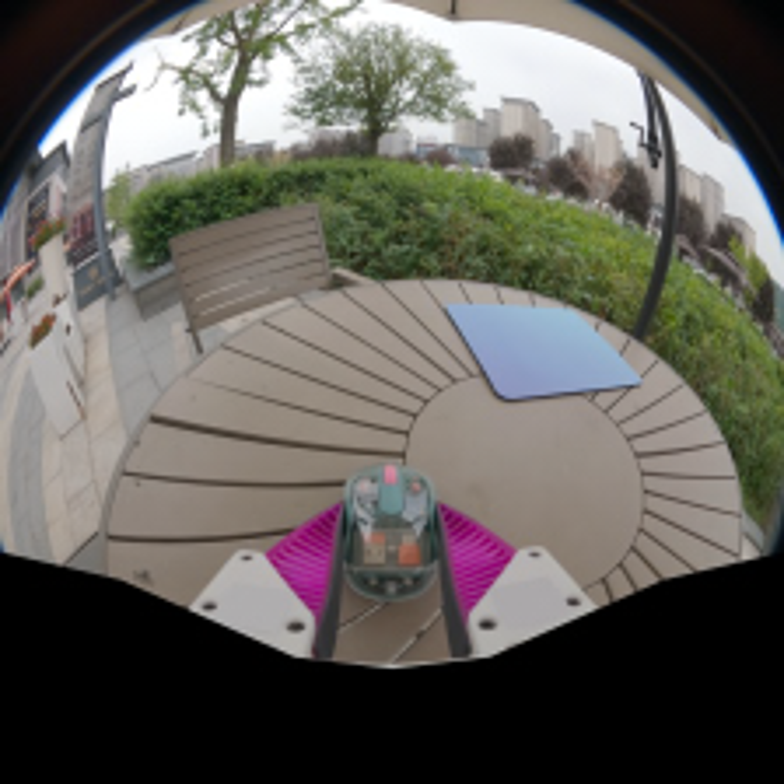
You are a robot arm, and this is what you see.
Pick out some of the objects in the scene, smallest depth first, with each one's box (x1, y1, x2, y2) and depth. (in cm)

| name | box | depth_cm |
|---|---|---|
| blue rectangular mat | [448, 304, 640, 399] | 36.5 |
| brown wooden chair | [168, 203, 360, 354] | 75.2 |

